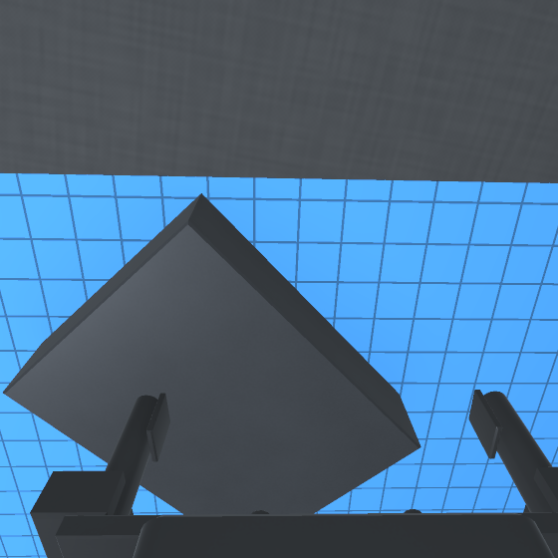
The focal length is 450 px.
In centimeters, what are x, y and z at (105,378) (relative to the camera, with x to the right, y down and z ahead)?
(-6.2, 3.6, 16.2)

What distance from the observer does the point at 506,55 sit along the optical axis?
0.153 m

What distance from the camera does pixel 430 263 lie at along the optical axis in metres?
0.185

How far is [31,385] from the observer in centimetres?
16.3

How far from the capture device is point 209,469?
0.601 ft

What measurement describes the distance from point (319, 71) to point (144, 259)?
8.6cm

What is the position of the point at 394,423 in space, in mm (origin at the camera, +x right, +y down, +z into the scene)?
(45, 56, 176)

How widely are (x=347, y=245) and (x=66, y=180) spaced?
0.357 ft

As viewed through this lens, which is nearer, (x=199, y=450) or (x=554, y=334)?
(x=199, y=450)

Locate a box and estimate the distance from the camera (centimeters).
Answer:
(221, 378), 16.4 centimeters

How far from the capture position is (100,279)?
7.23 inches

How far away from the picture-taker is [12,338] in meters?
0.194

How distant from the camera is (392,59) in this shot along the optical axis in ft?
0.501

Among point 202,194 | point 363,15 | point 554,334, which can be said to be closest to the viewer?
point 363,15

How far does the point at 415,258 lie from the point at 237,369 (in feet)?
0.275

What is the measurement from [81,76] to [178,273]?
0.075 m

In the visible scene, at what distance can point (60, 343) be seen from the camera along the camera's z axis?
156mm

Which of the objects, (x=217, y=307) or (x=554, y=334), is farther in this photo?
(x=554, y=334)
